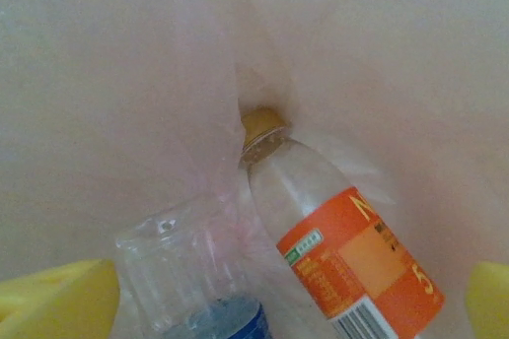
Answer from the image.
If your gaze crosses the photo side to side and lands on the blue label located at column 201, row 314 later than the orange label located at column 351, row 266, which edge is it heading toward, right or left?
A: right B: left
B
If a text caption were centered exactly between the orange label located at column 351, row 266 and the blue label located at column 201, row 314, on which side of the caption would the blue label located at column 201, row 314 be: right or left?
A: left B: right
A
